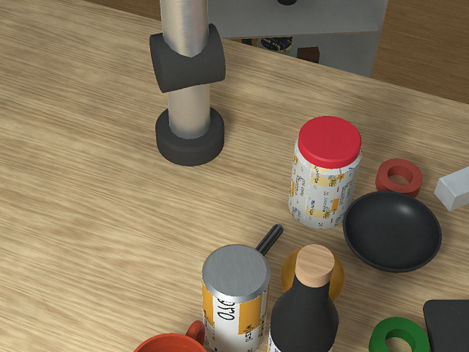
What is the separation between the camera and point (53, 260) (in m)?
0.86

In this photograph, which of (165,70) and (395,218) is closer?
(165,70)

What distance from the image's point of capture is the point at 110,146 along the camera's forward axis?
97.8 centimetres

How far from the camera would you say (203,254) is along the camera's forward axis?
2.865ft

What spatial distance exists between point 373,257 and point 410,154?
6.96 inches

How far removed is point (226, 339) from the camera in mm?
756

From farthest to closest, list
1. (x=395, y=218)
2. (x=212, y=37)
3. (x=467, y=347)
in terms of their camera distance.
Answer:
(x=395, y=218) > (x=212, y=37) > (x=467, y=347)

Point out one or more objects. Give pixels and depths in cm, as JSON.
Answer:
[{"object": "bowl", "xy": [392, 232], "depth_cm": 89.3}]

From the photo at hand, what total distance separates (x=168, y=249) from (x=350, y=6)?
1111 millimetres

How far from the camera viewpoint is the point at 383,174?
0.93m

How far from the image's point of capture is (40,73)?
1064 millimetres

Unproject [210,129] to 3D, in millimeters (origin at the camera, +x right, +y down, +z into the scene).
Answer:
(-30, -59, 953)

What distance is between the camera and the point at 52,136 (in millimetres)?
988

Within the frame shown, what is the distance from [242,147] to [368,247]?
21.6cm

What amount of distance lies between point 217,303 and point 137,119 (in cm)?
37.6

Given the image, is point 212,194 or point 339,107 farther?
point 339,107

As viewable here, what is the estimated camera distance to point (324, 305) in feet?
2.06

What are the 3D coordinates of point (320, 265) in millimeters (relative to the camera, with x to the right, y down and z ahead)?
(68, 70, 592)
